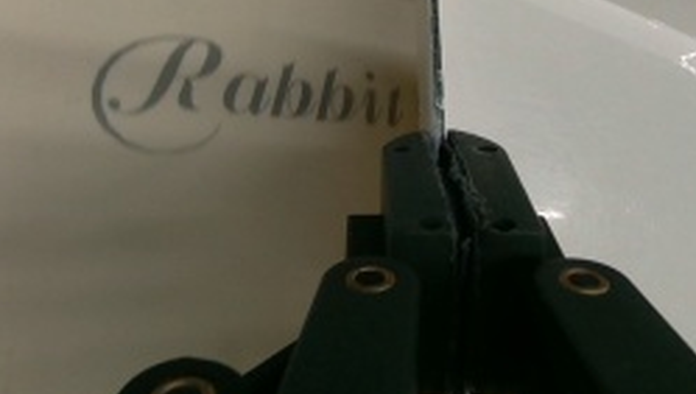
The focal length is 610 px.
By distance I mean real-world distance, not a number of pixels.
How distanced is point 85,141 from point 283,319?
0.060m

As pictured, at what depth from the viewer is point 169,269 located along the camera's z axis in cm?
13.7

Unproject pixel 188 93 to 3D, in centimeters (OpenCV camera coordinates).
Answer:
(-4.0, -2.6, 15.4)

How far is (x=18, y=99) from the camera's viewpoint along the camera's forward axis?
0.133m

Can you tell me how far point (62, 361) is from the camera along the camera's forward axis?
4.77 inches

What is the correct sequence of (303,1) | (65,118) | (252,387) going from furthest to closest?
(303,1) > (65,118) > (252,387)

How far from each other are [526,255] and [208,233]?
8.8cm

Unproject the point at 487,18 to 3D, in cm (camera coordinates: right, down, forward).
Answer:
(4.3, -5.4, 17.9)

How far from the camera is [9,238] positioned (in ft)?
0.404

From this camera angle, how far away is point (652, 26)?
207 millimetres

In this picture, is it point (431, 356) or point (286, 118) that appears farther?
point (286, 118)

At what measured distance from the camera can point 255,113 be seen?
0.162 meters

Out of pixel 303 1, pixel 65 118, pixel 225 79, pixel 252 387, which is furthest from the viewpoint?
pixel 303 1

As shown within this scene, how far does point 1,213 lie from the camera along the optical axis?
0.123 metres

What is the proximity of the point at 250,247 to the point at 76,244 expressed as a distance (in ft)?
0.123

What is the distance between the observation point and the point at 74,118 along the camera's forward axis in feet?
0.452

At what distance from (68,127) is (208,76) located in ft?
0.121

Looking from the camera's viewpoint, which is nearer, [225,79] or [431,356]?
[431,356]

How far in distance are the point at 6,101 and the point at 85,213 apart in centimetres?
2.9

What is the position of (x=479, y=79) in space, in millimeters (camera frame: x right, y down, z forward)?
(37, -33, 166)

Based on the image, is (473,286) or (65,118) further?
(65,118)

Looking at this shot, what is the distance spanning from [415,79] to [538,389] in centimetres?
13.8

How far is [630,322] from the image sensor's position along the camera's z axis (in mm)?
62
